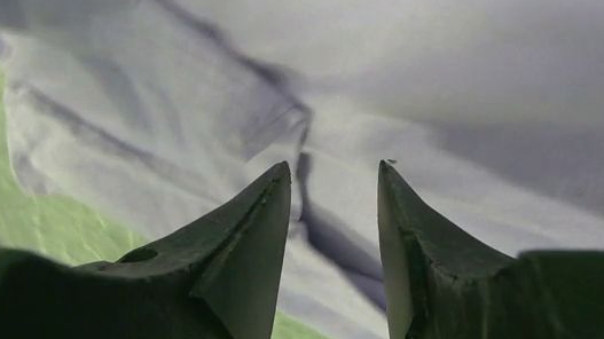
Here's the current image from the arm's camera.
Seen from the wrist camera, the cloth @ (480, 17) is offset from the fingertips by 0.046 m to the right.
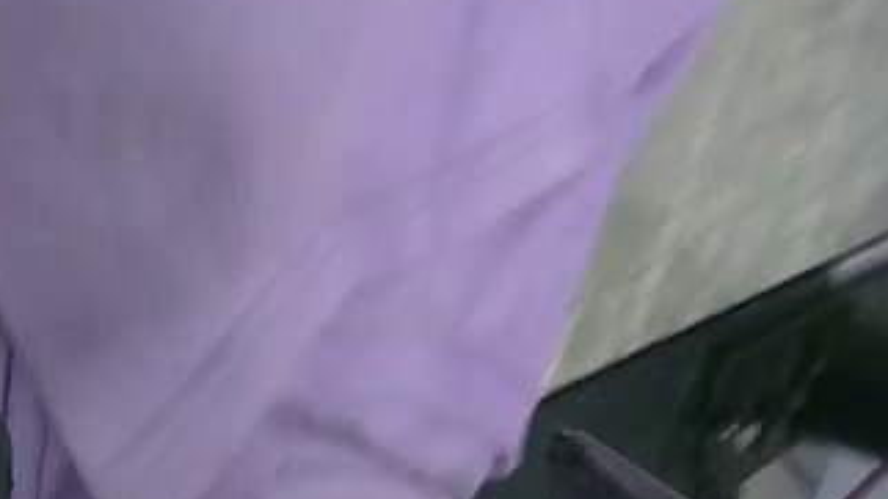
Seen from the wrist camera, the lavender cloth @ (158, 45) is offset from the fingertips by 0.023 m to the left.
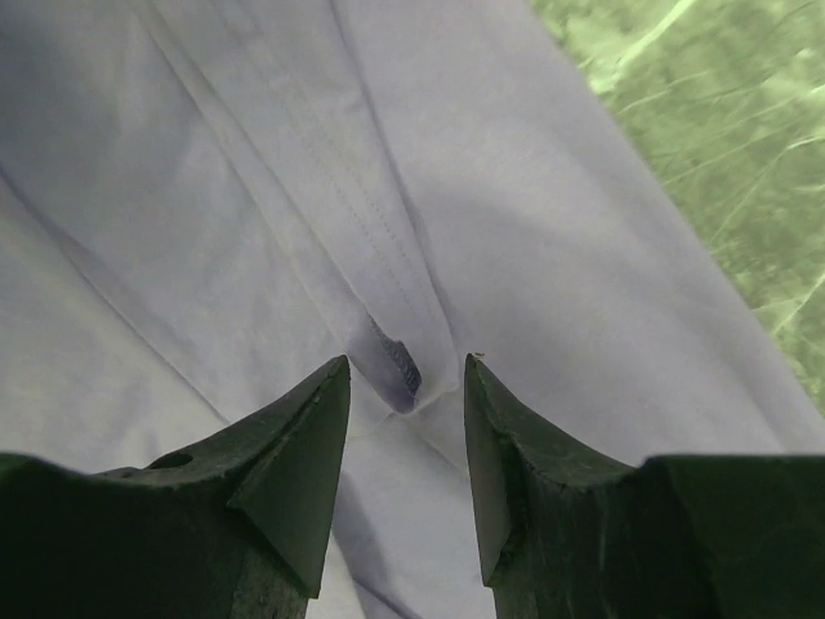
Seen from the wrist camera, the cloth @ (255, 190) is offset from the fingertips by 0.049 m to the left.
